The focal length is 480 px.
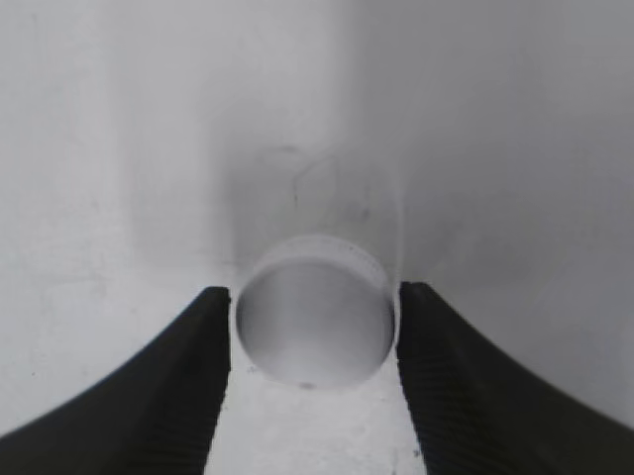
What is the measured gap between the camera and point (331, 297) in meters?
0.113

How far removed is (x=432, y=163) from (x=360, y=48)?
1.31 inches

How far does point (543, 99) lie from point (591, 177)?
0.022 metres

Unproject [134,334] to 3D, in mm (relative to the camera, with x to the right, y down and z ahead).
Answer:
(-56, 35, 147)

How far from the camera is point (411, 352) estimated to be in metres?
0.108

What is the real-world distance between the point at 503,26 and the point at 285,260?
74 millimetres

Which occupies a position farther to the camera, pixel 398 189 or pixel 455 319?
pixel 398 189

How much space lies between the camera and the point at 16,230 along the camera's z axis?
145 mm

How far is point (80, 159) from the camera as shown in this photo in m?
0.137

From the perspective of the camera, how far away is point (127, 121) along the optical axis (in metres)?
0.132

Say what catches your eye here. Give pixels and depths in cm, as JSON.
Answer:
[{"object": "cap", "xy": [315, 319], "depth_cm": 11.3}]

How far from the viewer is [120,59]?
128mm

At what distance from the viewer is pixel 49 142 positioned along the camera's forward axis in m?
0.137

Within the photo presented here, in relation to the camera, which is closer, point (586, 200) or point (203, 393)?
point (203, 393)

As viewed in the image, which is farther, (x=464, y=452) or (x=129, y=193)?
(x=129, y=193)

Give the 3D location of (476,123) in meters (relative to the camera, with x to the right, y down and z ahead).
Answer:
(0.038, -0.023, 0.118)

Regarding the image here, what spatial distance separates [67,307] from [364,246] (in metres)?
0.092

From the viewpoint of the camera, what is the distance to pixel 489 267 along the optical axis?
0.125 metres
